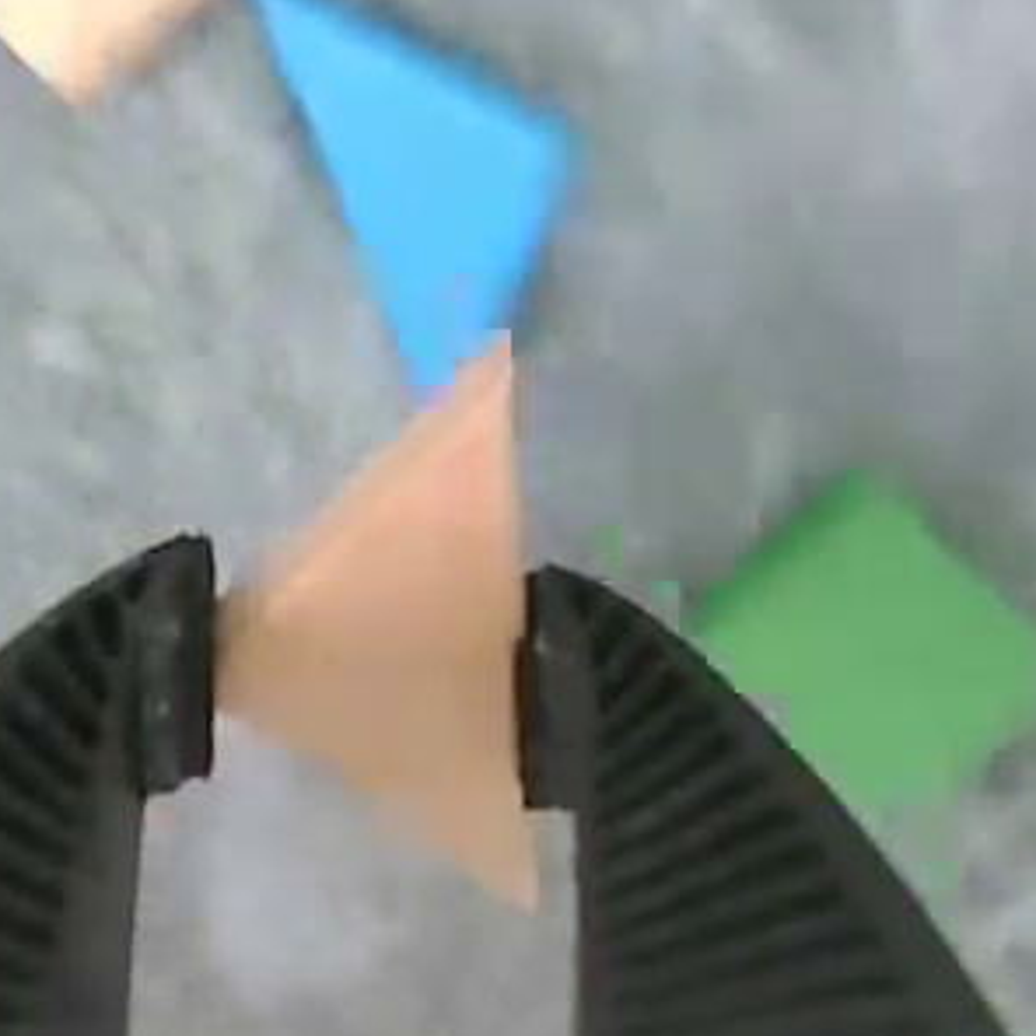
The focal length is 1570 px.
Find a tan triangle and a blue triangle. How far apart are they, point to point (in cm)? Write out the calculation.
Tan triangle: pixel (372, 645), depth ~ 12.6 cm
Blue triangle: pixel (449, 173), depth ~ 15.4 cm
Difference in the image plane ~ 4.2 cm
Depth difference = 15.4 - 12.6 = 2.8 cm
Total distance = sqrt(difference in the image plane**2 + depth difference**2) = sqrt(4.2**2 + 2.8**2) = 5.0 cm
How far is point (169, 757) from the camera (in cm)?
10.6
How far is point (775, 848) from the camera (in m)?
0.096
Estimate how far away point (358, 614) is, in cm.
12.5
